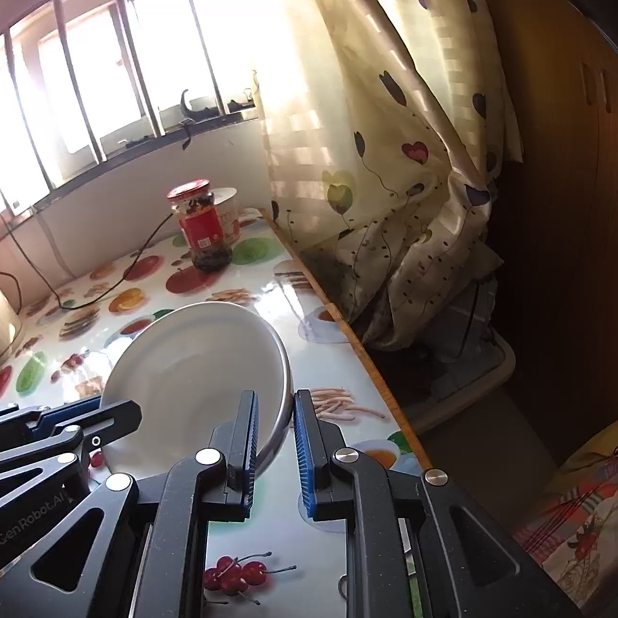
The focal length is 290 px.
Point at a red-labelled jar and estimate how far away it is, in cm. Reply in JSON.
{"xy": [191, 200], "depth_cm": 36.9}
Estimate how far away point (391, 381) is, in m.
0.556
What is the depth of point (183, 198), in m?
0.365
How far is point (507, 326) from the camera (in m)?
0.649
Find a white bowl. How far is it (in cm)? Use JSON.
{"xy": [188, 368], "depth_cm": 16.7}
